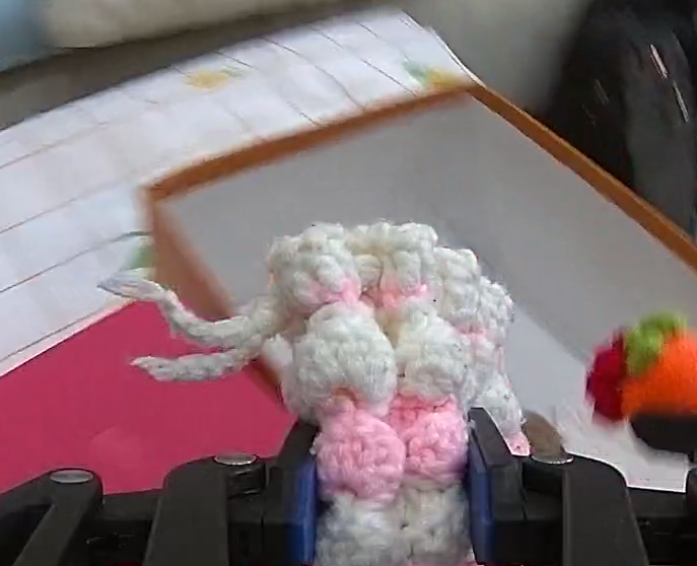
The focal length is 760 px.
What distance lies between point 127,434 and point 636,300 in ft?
0.890

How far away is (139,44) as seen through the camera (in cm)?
60.6

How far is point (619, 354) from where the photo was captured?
239 mm

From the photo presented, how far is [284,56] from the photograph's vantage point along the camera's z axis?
61.1cm

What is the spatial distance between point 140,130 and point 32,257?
0.132 m

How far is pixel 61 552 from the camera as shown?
78 mm

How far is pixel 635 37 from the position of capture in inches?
34.28

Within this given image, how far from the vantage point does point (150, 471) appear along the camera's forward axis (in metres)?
0.233

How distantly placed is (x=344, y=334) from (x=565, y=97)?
92.1cm

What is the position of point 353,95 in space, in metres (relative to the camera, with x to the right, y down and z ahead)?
(0.003, -0.148, 0.588)

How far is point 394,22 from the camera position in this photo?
0.694 m

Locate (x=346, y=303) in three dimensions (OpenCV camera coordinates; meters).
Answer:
(0.000, 0.004, 0.136)

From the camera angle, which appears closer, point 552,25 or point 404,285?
point 404,285

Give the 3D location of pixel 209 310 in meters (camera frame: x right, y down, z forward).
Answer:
(-0.055, 0.011, 0.298)

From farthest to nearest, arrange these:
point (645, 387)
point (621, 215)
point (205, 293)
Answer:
point (621, 215)
point (205, 293)
point (645, 387)

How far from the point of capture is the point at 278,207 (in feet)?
1.280

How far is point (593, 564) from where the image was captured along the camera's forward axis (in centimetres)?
7.4

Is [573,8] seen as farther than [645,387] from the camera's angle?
Yes

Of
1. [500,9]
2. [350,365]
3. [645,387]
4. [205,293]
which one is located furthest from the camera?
[500,9]

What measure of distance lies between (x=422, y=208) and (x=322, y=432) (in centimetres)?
35.8

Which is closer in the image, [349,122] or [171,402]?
[171,402]

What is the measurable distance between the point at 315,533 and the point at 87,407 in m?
0.158

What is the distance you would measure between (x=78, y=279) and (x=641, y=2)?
0.861 meters
